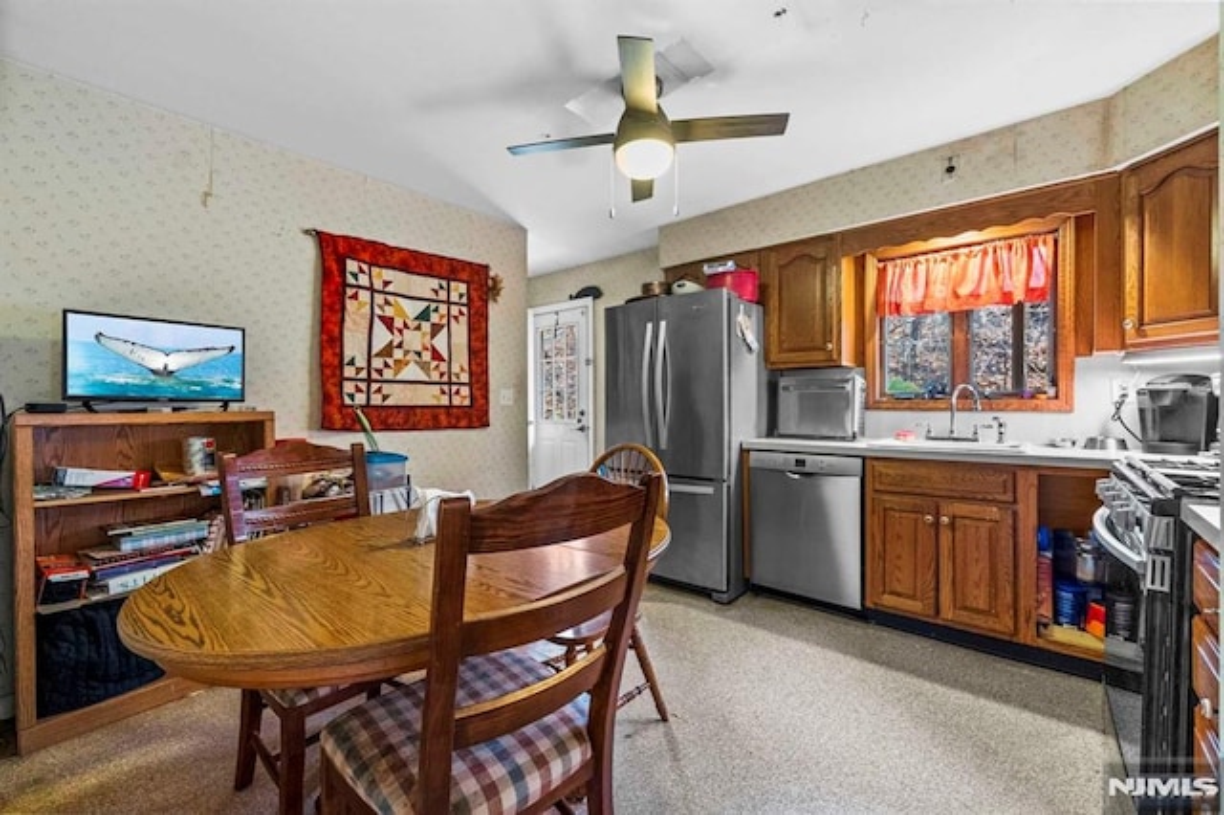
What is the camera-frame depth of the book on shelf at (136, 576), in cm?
194.0
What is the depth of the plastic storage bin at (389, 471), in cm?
277.1
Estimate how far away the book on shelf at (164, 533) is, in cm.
206.2
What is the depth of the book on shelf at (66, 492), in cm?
186.2
